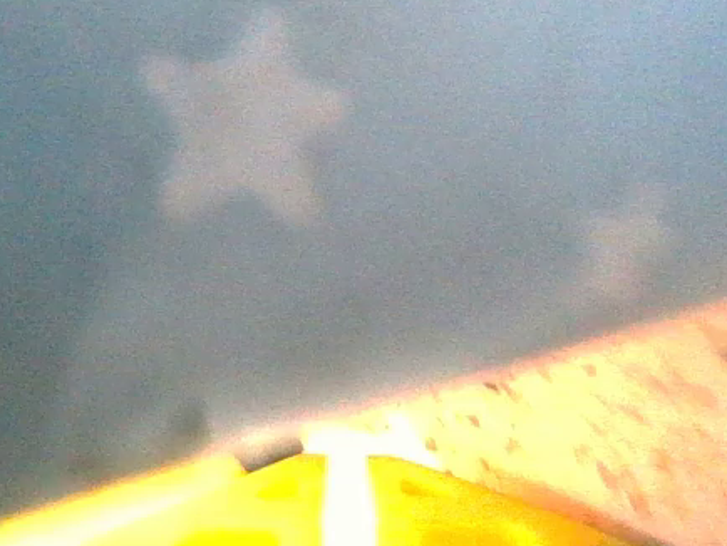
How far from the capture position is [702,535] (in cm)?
6.3

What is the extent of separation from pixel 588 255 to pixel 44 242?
81mm

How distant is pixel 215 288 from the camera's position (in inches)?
3.78

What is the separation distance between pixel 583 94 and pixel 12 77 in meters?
0.08

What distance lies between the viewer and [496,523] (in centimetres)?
7.3

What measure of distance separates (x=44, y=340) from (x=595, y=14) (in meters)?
0.09

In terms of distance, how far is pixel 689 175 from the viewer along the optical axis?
5.8 cm

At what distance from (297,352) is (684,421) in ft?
0.17

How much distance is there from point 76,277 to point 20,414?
23mm

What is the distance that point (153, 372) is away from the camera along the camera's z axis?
0.10 m

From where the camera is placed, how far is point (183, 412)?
9.8 cm

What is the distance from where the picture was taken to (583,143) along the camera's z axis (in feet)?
0.22

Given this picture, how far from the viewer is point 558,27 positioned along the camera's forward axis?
0.07 metres

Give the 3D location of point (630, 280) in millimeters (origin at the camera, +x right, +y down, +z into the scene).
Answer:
(26, 1, 65)

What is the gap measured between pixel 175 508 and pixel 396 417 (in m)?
0.04

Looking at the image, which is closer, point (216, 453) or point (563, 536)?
point (563, 536)

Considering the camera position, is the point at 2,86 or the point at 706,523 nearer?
the point at 706,523

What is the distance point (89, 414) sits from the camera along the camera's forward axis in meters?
0.10

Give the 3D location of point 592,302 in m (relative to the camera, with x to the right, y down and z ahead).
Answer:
(0.024, 0.003, 0.070)

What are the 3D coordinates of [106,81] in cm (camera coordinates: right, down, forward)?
(-3.9, -2.9, 9.6)

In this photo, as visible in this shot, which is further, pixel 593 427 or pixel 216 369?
pixel 216 369
